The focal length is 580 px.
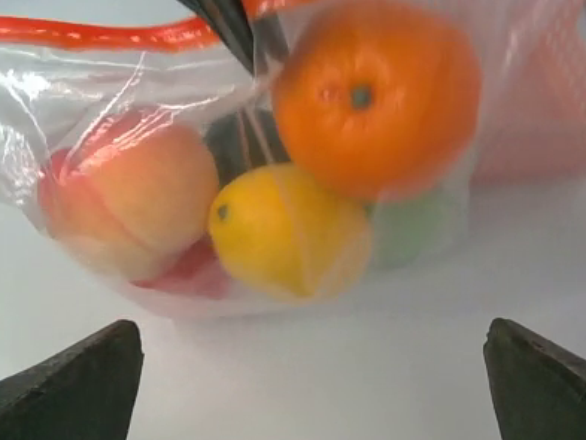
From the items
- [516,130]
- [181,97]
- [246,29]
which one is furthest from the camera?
[516,130]

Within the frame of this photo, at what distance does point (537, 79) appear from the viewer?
56.8cm

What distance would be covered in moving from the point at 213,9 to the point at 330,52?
38 millimetres

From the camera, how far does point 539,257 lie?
0.467 m

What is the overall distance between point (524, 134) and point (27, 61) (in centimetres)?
35.1

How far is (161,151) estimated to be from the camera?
0.231m

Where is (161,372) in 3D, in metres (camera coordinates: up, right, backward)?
(-0.103, -0.089, -0.392)

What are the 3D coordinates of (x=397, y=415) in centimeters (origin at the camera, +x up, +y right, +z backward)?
(-13.5, 7.2, -39.0)

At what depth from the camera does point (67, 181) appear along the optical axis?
0.231 m

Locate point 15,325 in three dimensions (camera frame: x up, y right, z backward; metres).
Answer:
(-0.073, -0.189, -0.400)

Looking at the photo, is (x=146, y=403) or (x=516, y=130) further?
(x=516, y=130)

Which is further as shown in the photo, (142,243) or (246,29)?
(142,243)

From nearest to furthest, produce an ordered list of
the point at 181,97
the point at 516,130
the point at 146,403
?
the point at 181,97 → the point at 146,403 → the point at 516,130

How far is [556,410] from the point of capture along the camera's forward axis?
4.02 inches

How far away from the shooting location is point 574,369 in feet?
0.341

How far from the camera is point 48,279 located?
1.376 ft

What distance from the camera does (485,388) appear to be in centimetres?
40.5

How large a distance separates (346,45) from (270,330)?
0.865ft

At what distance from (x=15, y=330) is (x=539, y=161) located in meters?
0.422

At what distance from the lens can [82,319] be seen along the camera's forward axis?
406 millimetres

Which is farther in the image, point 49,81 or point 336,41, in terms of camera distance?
point 49,81

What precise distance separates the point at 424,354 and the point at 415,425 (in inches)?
2.08

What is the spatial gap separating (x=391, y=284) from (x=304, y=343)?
0.083 metres
